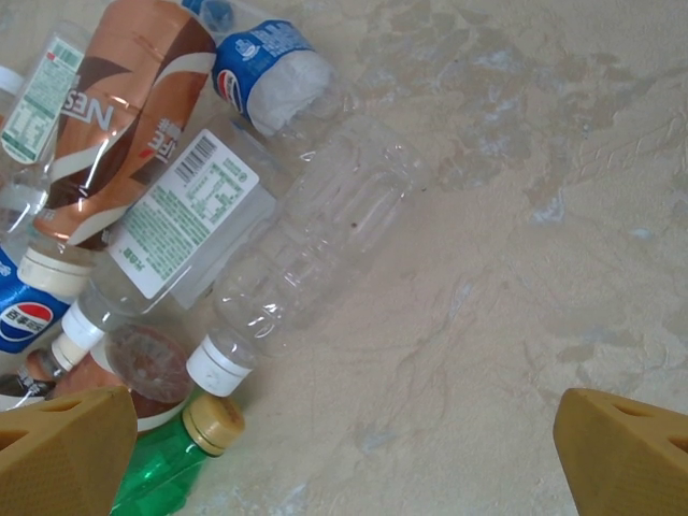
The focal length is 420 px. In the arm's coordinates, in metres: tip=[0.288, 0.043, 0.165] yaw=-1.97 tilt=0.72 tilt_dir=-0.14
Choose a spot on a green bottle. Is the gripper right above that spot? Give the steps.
Green bottle: at (168, 457)
Going straight down, the gripper lands at: (404, 375)
Offset right in the image ≈ -0.115 m
Offset up in the image ≈ -0.040 m
Image right, in the arm's axes = (cos(yaw), sin(yaw)) = (cos(-1.97), sin(-1.97)) = (-0.389, -0.921)
Image up, in the arm's axes = (-sin(yaw), cos(yaw)) = (0.921, -0.389)
Move = offset right * image right + offset up * image up = -0.115 * (-0.389, -0.921) + (-0.040) * (0.921, -0.389) = (0.008, 0.121) m
Target = tip + move = (0.288, 0.043) + (0.008, 0.121) = (0.296, 0.164) m
Length of the move = sqrt(0.008^2 + 0.121^2) = 0.121 m
Lined up (within 0.02 m)? 0.121 >= 0.02, so no
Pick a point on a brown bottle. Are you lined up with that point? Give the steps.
Brown bottle: at (144, 69)
Going straight down, the gripper lands at: (404, 375)
Offset right in the image ≈ -0.118 m
Offset up in the image ≈ 0.150 m
Image right, in the arm's axes = (cos(yaw), sin(yaw)) = (cos(-1.97), sin(-1.97)) = (-0.389, -0.921)
Image up, in the arm's axes = (-sin(yaw), cos(yaw)) = (0.921, -0.389)
Move = offset right * image right + offset up * image up = -0.118 * (-0.389, -0.921) + 0.150 * (0.921, -0.389) = (0.184, 0.050) m
Target = tip + move = (0.288, 0.043) + (0.184, 0.050) = (0.472, 0.093) m
Length of the move = sqrt(0.184^2 + 0.050^2) = 0.191 m
Lined up (within 0.02 m)? 0.191 >= 0.02, so no
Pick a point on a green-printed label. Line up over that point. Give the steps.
Green-printed label: at (156, 239)
Going straight down, the gripper lands at: (404, 375)
Offset right in the image ≈ -0.135 m
Offset up in the image ≈ 0.075 m
Image right, in the arm's axes = (cos(yaw), sin(yaw)) = (cos(-1.97), sin(-1.97)) = (-0.389, -0.921)
Image up, in the arm's axes = (-sin(yaw), cos(yaw)) = (0.921, -0.389)
Move = offset right * image right + offset up * image up = -0.135 * (-0.389, -0.921) + 0.075 * (0.921, -0.389) = (0.122, 0.095) m
Target = tip + move = (0.288, 0.043) + (0.122, 0.095) = (0.410, 0.138) m
Length of the move = sqrt(0.122^2 + 0.095^2) = 0.155 m
Lined up to begin with (within 0.02 m)? 0.155 >= 0.02, so no
